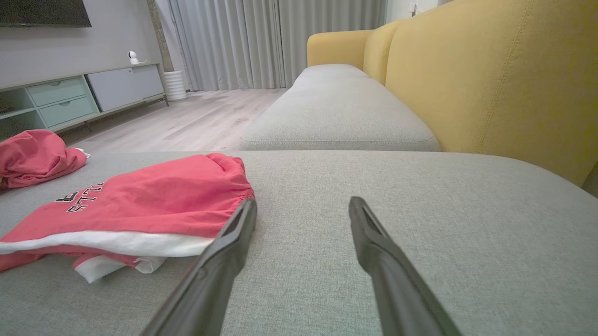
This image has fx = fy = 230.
(1) how far away is the garment at column 154, row 196 from the camera in this shot
If something is missing from the image, reply 'absent'.
Solution: Approximately 8.8 in
